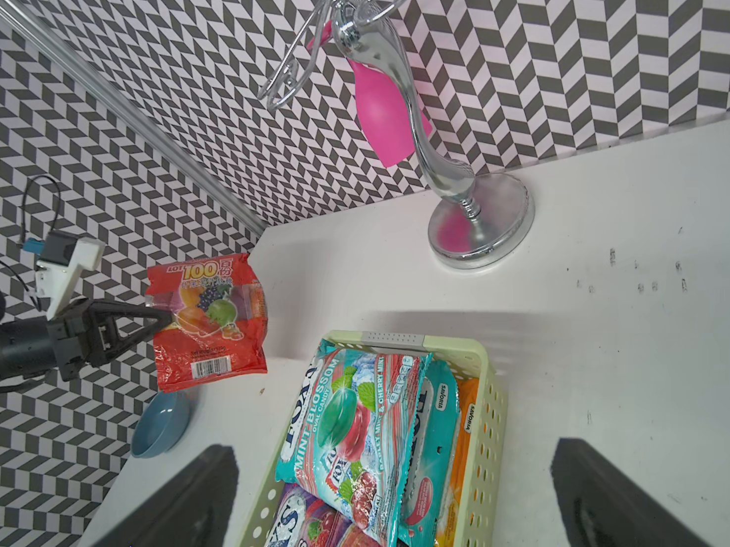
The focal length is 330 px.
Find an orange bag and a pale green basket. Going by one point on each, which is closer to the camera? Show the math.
Orange bag: pixel (208, 347), depth ≈ 45.5 cm
Pale green basket: pixel (462, 352), depth ≈ 28.4 cm
Compare the depths: 28.4 < 45.5
Closer: pale green basket
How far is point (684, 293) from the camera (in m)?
0.283
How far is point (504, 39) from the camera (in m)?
0.369
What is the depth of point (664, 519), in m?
0.062
